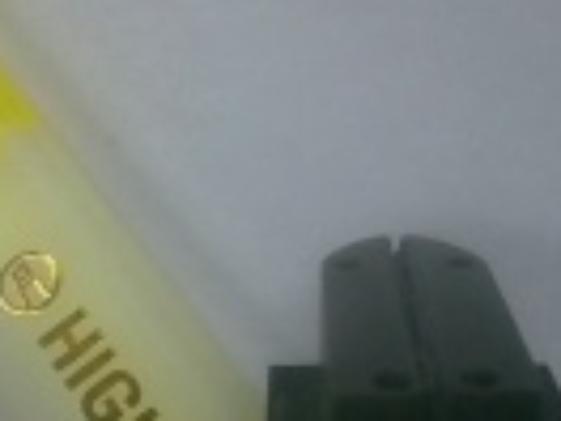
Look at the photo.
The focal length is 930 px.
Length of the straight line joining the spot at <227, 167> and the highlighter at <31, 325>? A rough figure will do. 31mm
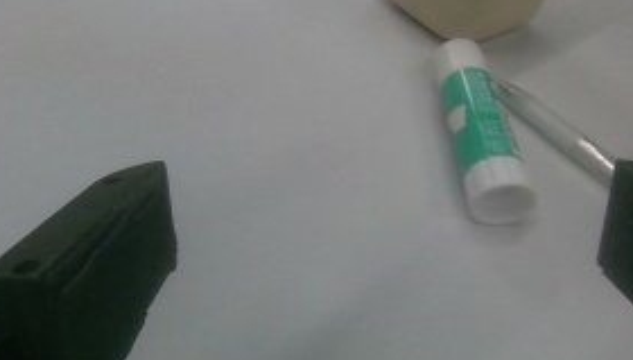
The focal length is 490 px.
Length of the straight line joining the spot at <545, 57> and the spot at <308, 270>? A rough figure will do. 203mm
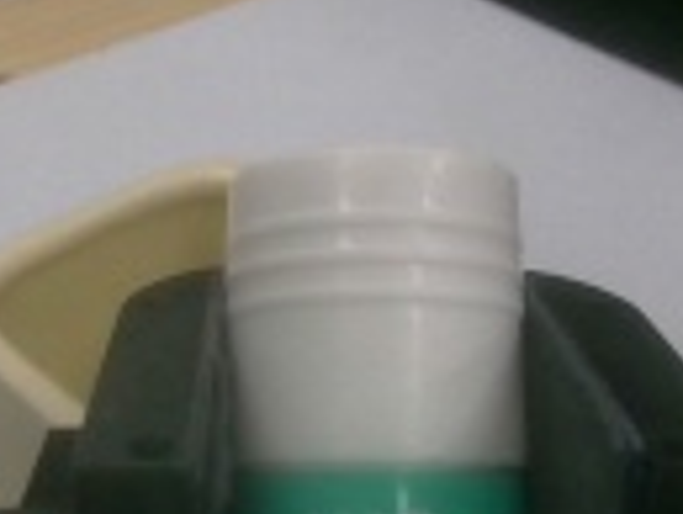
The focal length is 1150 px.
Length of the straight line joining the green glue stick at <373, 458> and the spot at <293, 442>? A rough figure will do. 6mm
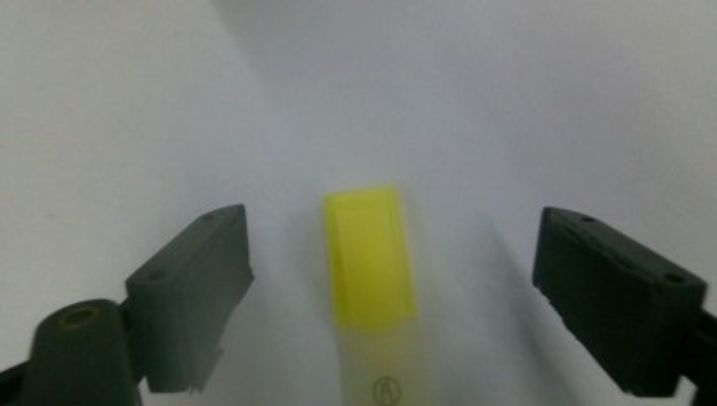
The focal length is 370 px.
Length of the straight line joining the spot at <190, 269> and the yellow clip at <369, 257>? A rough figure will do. 53mm
